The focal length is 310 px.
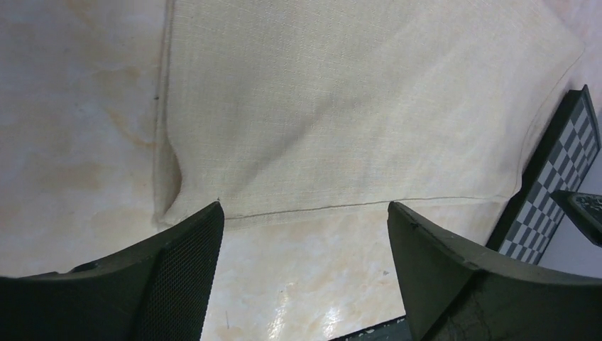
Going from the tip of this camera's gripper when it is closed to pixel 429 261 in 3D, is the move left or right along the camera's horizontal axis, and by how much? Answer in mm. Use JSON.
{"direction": "right", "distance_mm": 40}

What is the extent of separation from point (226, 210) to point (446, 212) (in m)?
0.295

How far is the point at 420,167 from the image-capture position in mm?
317

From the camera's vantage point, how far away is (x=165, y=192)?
0.584ft

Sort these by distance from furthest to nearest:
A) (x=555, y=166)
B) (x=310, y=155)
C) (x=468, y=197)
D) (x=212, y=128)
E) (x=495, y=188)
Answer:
(x=555, y=166)
(x=495, y=188)
(x=468, y=197)
(x=310, y=155)
(x=212, y=128)

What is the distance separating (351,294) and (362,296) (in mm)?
22

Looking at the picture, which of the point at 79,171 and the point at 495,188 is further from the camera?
the point at 495,188

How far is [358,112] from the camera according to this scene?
242 millimetres

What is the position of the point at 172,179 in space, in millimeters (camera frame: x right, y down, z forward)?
(-77, 5, 177)

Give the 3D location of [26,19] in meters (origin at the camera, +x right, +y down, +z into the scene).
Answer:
(-0.112, -0.061, 0.122)

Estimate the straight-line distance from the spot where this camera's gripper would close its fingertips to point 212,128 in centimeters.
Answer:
7.7

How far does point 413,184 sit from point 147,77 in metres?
0.262

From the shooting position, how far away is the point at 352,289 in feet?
1.069

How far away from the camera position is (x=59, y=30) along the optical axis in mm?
128

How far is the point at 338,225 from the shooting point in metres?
0.276

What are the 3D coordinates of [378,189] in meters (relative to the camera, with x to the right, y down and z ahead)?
(0.068, 0.018, 0.290)

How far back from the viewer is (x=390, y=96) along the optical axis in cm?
25.6

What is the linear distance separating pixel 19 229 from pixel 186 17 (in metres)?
0.130

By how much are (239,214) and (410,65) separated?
185mm

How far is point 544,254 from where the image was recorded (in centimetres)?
72.2

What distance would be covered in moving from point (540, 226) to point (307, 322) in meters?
0.542

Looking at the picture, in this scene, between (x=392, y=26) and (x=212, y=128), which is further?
(x=392, y=26)

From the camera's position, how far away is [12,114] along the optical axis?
5.09 inches

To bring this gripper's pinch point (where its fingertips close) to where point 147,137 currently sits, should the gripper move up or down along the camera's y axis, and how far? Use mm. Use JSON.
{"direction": "up", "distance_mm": 37}

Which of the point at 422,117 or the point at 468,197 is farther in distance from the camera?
the point at 468,197

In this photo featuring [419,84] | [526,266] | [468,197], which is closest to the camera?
[526,266]

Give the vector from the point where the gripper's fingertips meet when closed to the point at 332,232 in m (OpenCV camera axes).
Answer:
(0.024, 0.036, 0.125)
